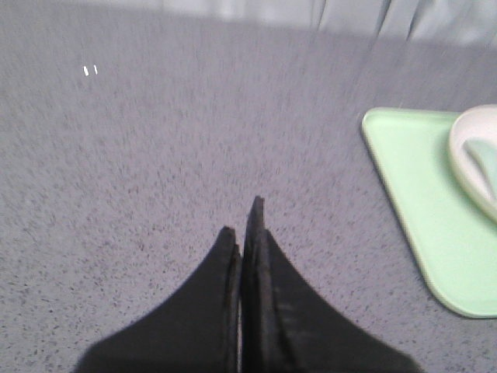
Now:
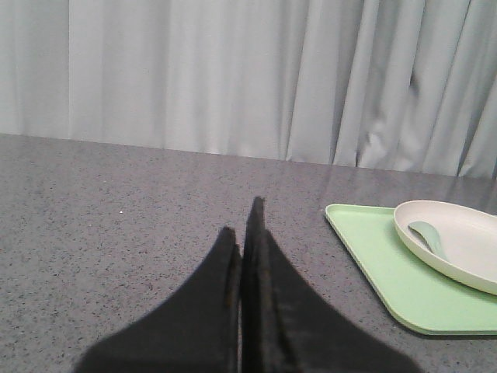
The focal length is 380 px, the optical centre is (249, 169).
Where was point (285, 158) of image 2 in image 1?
[318, 27]
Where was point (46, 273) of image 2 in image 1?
[14, 226]
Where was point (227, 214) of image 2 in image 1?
[238, 126]
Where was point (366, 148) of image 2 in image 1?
[428, 10]
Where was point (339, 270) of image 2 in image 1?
[371, 214]
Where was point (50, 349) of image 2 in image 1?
[21, 346]
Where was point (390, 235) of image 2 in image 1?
[440, 159]
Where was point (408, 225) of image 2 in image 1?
[465, 143]
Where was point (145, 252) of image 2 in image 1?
[136, 190]
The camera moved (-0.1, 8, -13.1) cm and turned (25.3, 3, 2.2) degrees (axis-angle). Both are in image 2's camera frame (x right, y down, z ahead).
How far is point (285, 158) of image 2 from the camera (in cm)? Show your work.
Same point in image 1: (318, 27)
Lens distortion: small
Without the rotation = (318, 27) rotated by (-25.3, -3, -2.2) degrees = (292, 199)
Disparity in y = 199 - 158 = 41 px
Pixels from centre = 199 - 169 = 30 px
Depth = (focal length * move down - pixels from centre * move ahead) / disparity = (380 * 8 - 30 * (-13.1)) / 41 = (3040 - (-393)) / 41 = 3433 / 41 = 83.7 cm
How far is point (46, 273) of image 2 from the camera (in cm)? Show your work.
Same point in image 1: (14, 226)
Lens distortion: small
Without the rotation = (14, 226) rotated by (-25.3, -3, -2.2) degrees = (-60, 443)
Disparity in y = 443 - 273 = 170 px
Pixels from centre = 443 - 169 = 274 px
Depth = (focal length * move down - pixels from centre * move ahead) / disparity = (380 * 8 - 274 * (-13.1)) / 170 = (3040 - (-3589.4)) / 170 = 6629.4 / 170 = 39.0 cm
